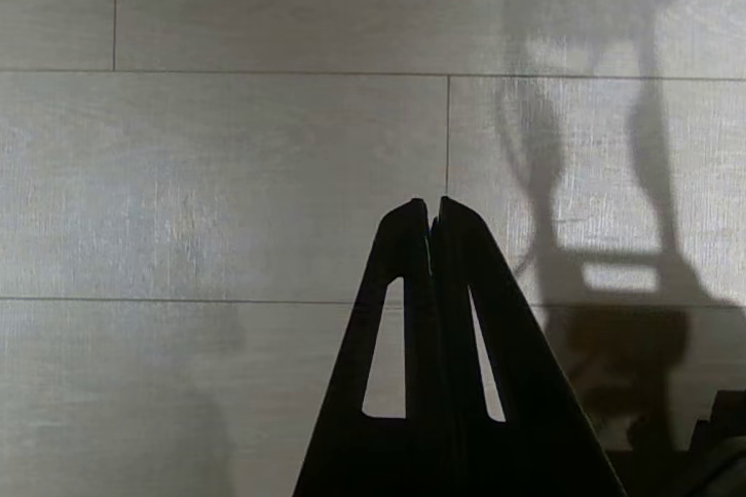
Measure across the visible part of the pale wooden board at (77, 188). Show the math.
True size ≈ 19.0 cm
Opposite edges: (76, 296), (79, 74)
Apparent size = √((79 − 76)² + (296 − 74)²) = 222 px
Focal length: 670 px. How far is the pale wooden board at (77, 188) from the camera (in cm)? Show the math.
Depth = focal length × true size ÷ apparent size = 670 × 19.0 ÷ 222 = 57.3 cm
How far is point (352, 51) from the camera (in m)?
0.570
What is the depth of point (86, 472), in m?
0.576
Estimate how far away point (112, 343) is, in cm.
57.4
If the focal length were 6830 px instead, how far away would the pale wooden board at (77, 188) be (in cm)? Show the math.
Depth = focal length × true size ÷ apparent size = 6830 × 19.0 ÷ 222 = 584.5 cm
